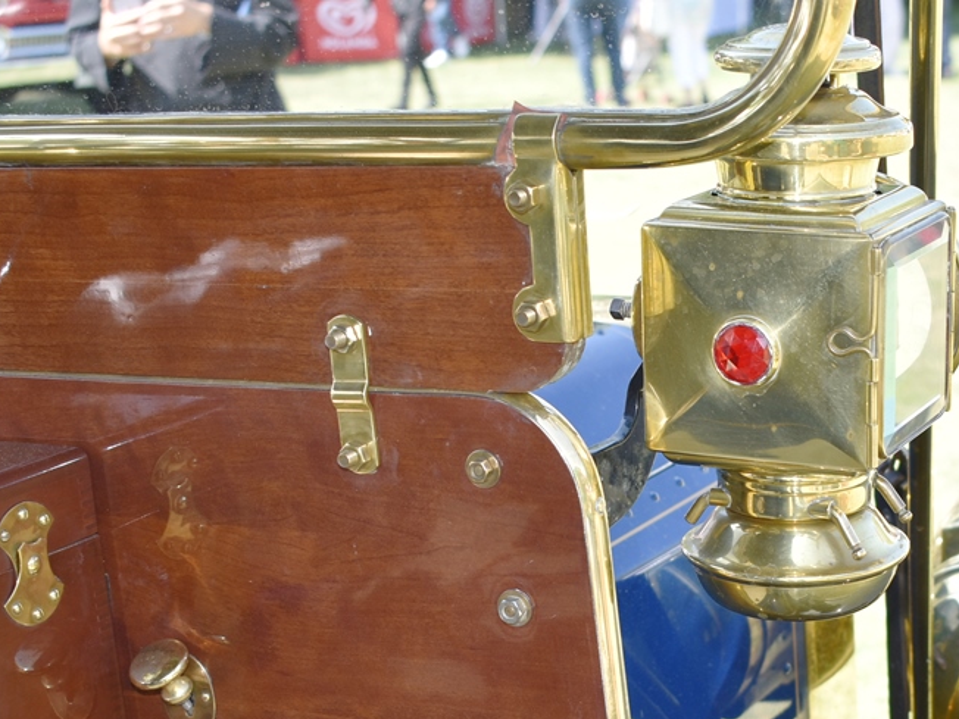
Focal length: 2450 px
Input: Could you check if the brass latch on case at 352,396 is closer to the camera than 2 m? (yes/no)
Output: Yes.
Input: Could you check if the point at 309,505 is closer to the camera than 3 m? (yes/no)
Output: Yes.
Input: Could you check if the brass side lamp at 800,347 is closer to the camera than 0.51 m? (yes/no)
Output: No.
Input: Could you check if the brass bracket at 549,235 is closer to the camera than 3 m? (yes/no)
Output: Yes.
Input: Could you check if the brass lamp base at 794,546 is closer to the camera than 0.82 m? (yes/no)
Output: No.
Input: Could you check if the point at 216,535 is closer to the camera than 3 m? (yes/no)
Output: Yes.
